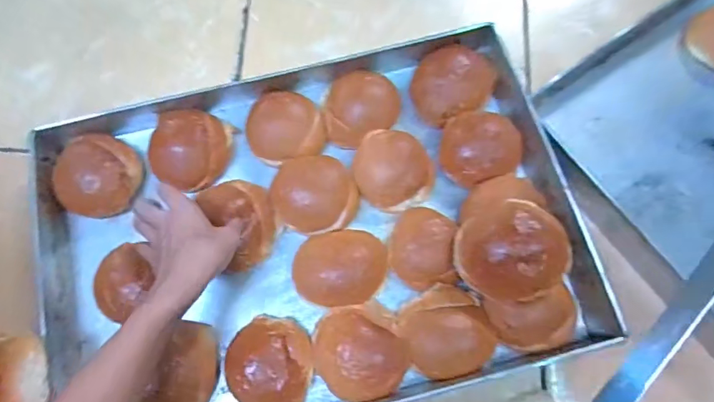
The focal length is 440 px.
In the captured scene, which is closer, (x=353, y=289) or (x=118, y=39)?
(x=353, y=289)

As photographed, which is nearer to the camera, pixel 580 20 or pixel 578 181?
pixel 578 181

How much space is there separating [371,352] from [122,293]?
291mm

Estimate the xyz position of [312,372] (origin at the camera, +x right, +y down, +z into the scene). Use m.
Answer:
(-0.051, 0.194, 0.487)

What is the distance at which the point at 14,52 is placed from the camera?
1.936 ft

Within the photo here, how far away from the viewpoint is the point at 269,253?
1.773 ft

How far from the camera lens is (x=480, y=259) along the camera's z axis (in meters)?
0.491

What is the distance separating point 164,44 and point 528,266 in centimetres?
54.3

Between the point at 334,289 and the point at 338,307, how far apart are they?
0.072ft

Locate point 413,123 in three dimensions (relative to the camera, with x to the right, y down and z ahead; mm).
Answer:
(75, -106, 624)

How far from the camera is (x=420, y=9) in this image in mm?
674

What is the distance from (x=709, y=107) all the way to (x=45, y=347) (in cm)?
85.7

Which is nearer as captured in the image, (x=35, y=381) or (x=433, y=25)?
(x=35, y=381)

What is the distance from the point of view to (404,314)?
510 millimetres

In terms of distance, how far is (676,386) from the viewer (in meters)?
0.527

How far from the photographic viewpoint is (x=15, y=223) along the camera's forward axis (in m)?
0.525

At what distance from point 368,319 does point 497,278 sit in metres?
0.146

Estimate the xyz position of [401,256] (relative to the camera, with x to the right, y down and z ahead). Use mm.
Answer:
(50, 65, 521)

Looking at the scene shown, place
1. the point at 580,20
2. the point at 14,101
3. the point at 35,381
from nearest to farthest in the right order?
the point at 35,381, the point at 14,101, the point at 580,20

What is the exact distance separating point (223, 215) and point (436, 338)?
0.933ft

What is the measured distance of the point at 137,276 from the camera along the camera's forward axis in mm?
482

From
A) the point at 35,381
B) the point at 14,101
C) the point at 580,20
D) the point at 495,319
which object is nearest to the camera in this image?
the point at 35,381

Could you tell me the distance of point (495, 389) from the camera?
0.525m
